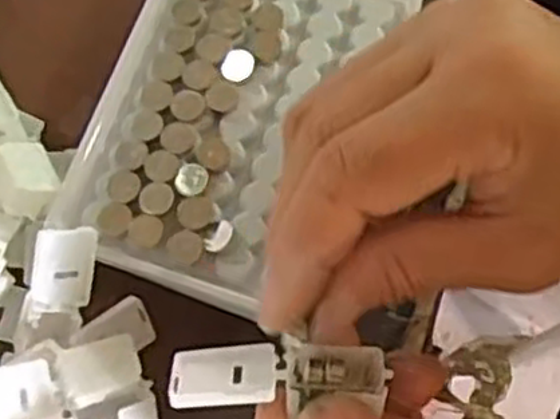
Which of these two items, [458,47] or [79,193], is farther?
[79,193]

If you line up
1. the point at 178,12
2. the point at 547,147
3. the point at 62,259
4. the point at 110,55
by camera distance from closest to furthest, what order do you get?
1. the point at 547,147
2. the point at 62,259
3. the point at 178,12
4. the point at 110,55

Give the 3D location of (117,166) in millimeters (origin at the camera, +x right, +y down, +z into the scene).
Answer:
(-55, -14, 306)

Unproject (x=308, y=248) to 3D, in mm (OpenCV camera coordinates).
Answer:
(7, 9, 212)

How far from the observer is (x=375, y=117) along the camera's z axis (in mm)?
210

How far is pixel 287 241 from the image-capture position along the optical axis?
0.700ft

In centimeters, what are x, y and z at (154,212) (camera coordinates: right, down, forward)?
(-4.1, 0.1, 29.9)

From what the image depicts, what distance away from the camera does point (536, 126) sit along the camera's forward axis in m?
0.201

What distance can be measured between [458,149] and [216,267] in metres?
0.118

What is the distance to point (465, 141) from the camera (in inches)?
7.85

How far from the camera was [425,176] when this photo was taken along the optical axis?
0.203 metres

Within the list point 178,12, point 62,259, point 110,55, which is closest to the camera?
point 62,259

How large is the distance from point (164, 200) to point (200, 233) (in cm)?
1.6

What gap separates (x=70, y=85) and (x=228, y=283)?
4.51 inches

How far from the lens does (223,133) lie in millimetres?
312

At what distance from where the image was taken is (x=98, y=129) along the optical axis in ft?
1.048

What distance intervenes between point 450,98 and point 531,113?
1.8 centimetres

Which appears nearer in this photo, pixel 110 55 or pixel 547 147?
pixel 547 147

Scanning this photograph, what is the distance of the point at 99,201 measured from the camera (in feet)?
0.993

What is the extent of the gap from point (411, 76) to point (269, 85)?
11.3 cm

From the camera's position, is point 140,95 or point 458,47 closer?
point 458,47

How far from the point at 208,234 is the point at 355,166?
104mm

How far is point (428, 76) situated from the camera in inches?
8.18
